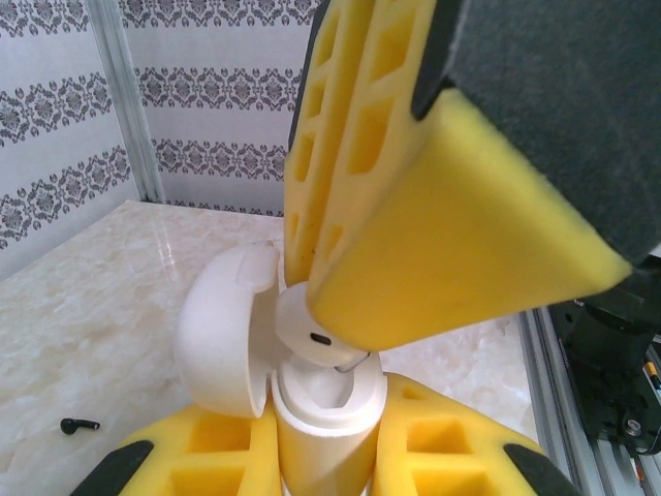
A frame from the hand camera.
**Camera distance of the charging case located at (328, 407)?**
2.9 inches

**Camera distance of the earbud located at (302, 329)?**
2.7 inches

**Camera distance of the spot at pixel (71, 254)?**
25.3 inches

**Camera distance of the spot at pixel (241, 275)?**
2.8 inches

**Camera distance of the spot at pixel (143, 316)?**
20.1 inches

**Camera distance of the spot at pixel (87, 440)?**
14.4 inches

